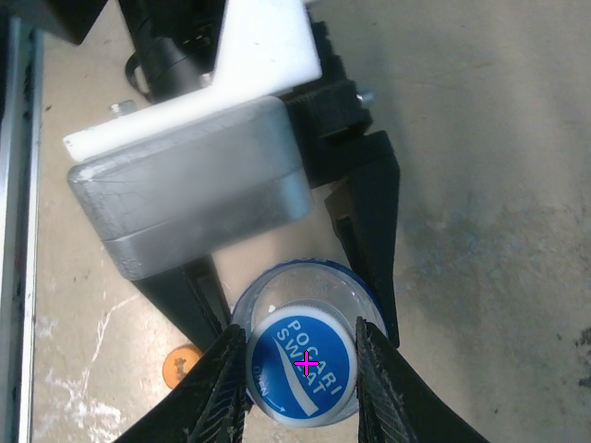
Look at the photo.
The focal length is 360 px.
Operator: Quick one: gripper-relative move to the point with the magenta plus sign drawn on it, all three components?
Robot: 0.1 cm to the right, then 0.2 cm down, then 0.5 cm back
